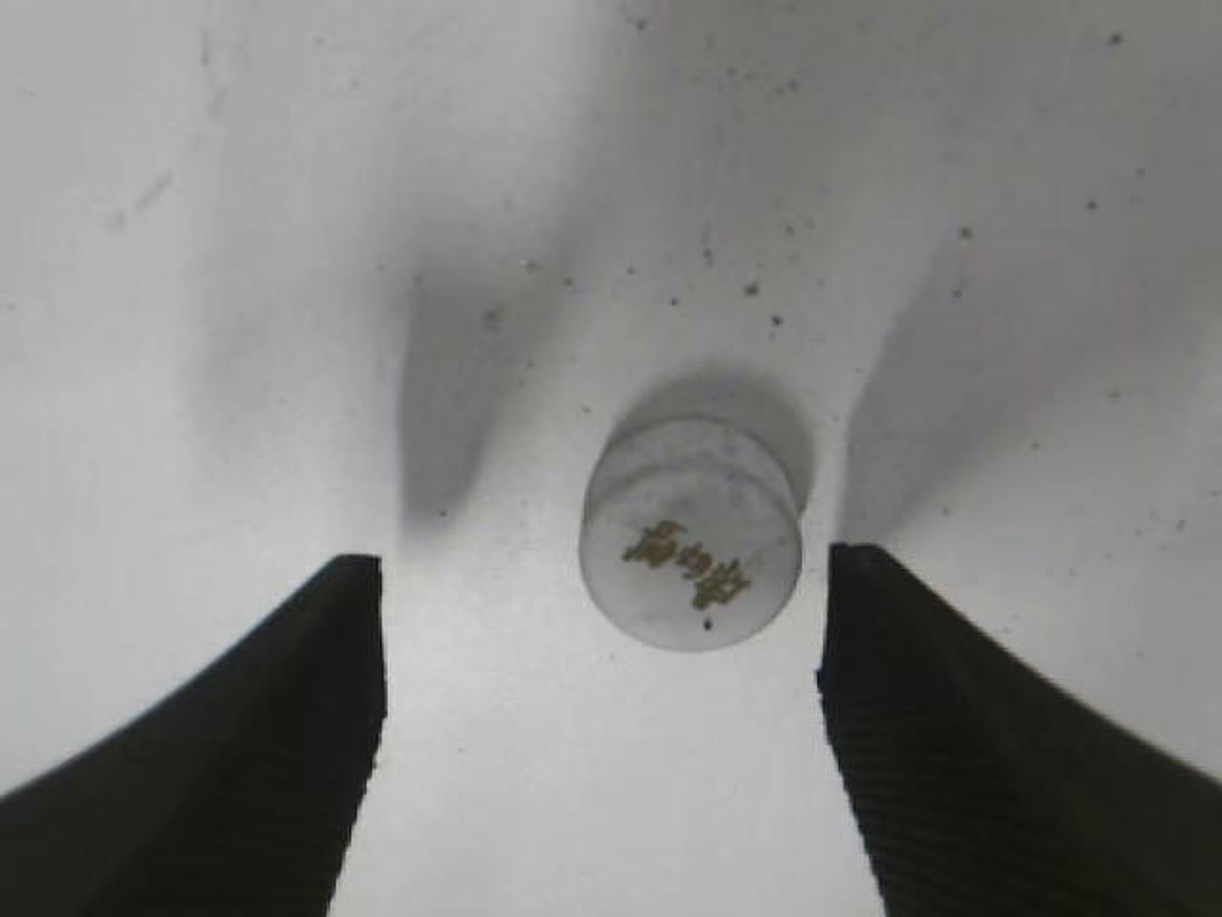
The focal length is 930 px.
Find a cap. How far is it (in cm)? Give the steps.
Position in the image: (688, 535)
Endpoints: (690, 415), (690, 652)
Apparent span = 652 − 415 = 237 px
Real span ≈ 3.0 cm
Depth = focal length × real span / apparent span = 930 × 3.0 / 237 = 11.8 cm
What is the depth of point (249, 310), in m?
0.120
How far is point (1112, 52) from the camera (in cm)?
9.9
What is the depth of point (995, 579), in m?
0.126
